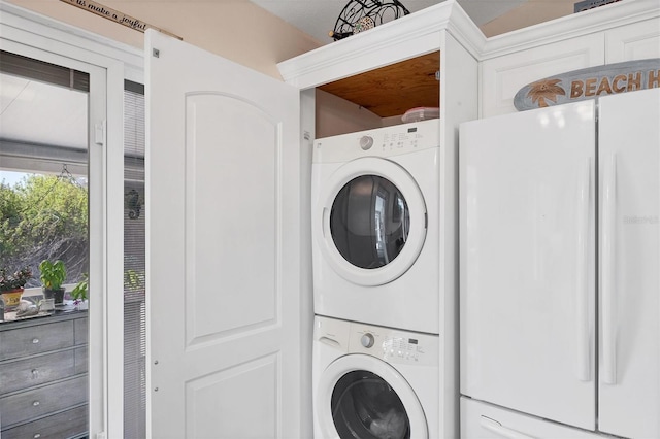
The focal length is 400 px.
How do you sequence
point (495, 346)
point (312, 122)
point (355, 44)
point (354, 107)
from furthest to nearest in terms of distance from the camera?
point (354, 107) → point (312, 122) → point (355, 44) → point (495, 346)

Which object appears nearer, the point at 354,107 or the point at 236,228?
the point at 236,228

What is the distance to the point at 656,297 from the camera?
1.16 m

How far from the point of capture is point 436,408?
152 cm

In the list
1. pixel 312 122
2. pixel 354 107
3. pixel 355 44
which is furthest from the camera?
pixel 354 107

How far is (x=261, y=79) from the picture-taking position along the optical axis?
170 centimetres

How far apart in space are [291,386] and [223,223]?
0.85m

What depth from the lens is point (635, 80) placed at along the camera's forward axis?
138 centimetres

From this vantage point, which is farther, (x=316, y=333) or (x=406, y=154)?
(x=316, y=333)

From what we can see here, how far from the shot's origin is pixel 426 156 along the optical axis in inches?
61.1

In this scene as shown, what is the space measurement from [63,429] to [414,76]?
79.9 inches

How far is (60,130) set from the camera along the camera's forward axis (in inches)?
56.0

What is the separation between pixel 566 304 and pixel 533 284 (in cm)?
11

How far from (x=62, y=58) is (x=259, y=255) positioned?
98 centimetres

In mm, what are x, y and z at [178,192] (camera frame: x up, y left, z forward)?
(94, 517, 1371)

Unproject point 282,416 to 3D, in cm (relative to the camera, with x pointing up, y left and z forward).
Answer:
(-88, 21, 179)

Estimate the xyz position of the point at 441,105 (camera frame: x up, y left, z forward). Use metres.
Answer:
(0.43, -0.42, 1.50)

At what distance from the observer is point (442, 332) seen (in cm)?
150

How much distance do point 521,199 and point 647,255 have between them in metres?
0.38

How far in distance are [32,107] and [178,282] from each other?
771 mm

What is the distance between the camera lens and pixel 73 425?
1.48 m

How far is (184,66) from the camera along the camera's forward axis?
1.39 metres
